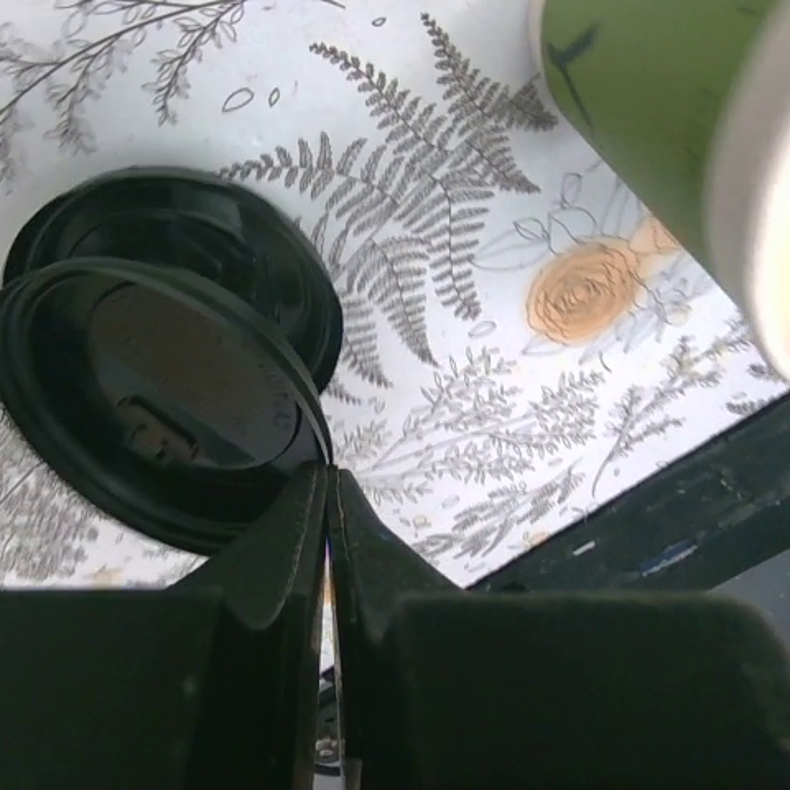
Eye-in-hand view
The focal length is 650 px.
Quick sanity check: is the cup at pixel (728,107) closer than 2in to the end effector tips?
Answer:
no
How far do the arm's fingertips sit from the black lid at pixel (160,395), in inches? No need to be exact.
Answer:
about 2in
